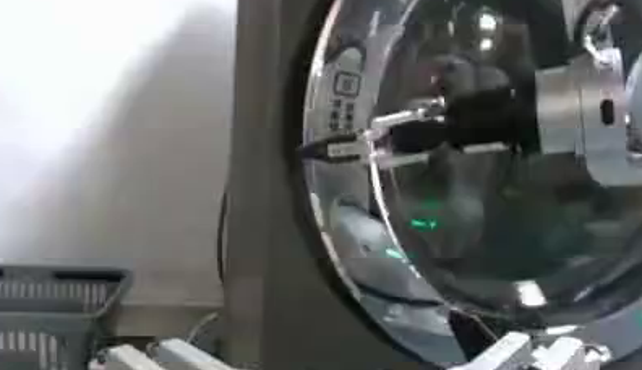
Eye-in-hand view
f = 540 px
Relative to the camera, the door at (526, 237) sits at a depth of 58.0cm.
The range from the camera to the spot at (582, 25) is 39.5cm.
The range from the camera to the spot at (555, 281) is 58.3cm.
The direct distance between the spot at (5, 120) and the door at (526, 237) works out to 120.9cm.
When the spot at (373, 73) and the spot at (42, 62) are compared by camera distance, the farther is the spot at (42, 62).
Judging by eye, the spot at (599, 266) is 58.8cm from the camera.
